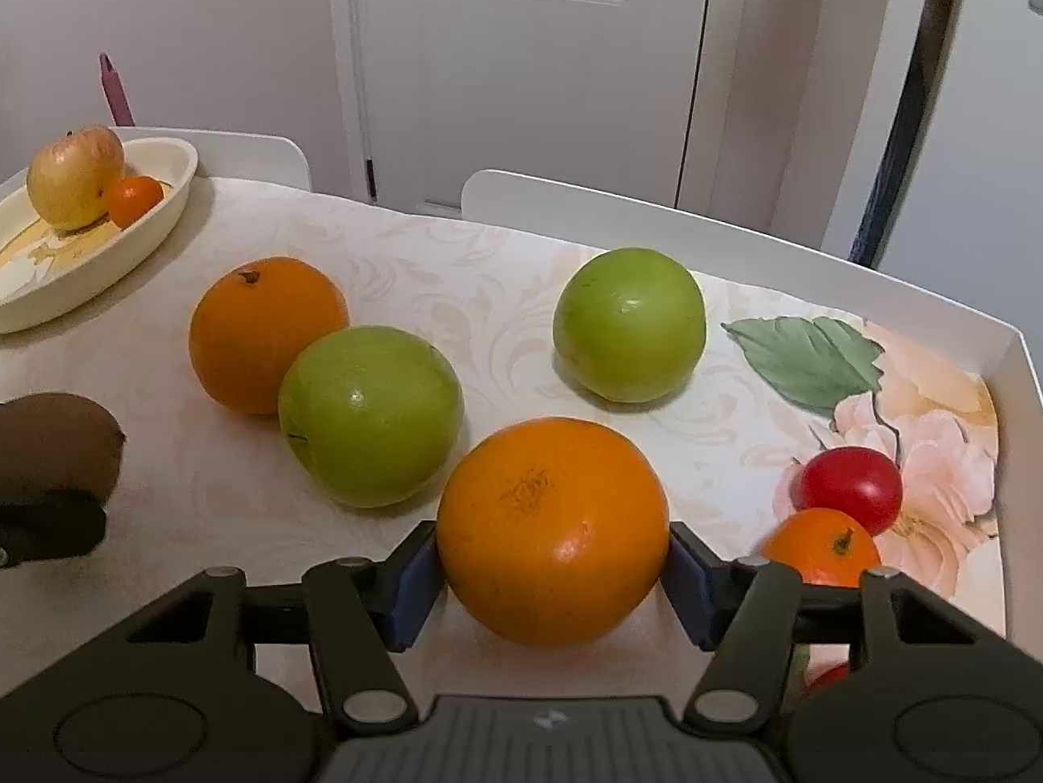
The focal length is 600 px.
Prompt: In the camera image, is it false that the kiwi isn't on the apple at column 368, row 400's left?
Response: yes

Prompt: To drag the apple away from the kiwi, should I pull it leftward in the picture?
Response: no

